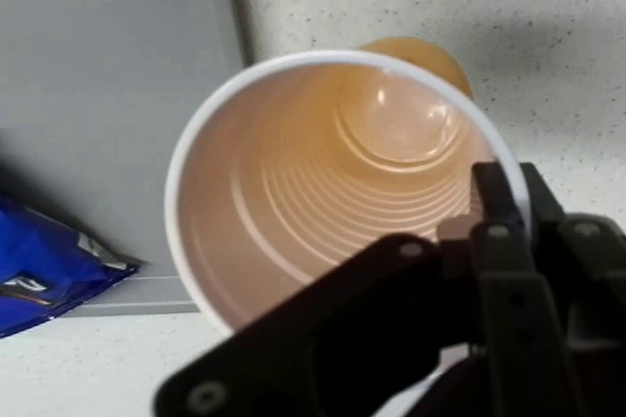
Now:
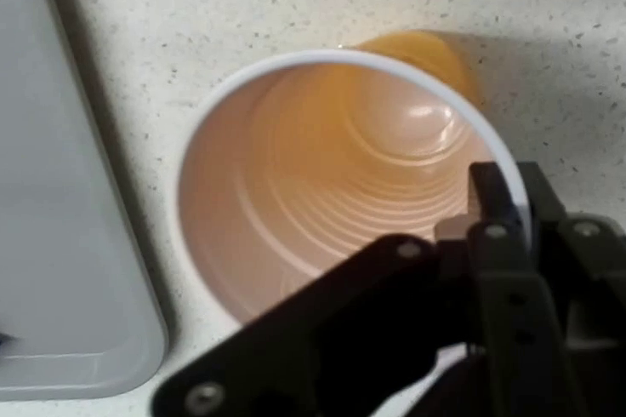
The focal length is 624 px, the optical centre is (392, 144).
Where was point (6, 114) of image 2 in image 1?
[167, 76]
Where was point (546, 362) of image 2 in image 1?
on the gripper
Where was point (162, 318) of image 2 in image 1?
hidden
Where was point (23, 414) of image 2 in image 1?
[145, 326]
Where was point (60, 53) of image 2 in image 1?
[223, 27]
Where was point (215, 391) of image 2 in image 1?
on the gripper
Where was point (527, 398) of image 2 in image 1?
on the gripper
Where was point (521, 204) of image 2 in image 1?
on the gripper
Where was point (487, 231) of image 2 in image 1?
on the gripper
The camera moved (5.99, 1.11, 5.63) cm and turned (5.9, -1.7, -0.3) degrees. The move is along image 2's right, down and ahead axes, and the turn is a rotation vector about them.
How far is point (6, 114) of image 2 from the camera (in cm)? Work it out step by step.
In image 1: (167, 76)
Lens distortion: small
Without the rotation = (167, 76) rotated by (-5.9, 1.7, 0.3) degrees = (189, 140)
Disparity in x = 189 − 6 = 183 px
Pixels from centre = 189 − 392 = -203 px
Depth = (focal length × move right − pixels from centre × move ahead) / disparity = (624 × 5.99 − (-203) × 5.63) / 183 = (3737.76 − (-1142.89)) / 183 = 4880.65 / 183 = 26.7 cm
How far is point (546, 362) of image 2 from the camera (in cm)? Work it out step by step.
In image 1: it moves with the camera, so can't triangulate
Estimated depth ≈ 8.3 cm
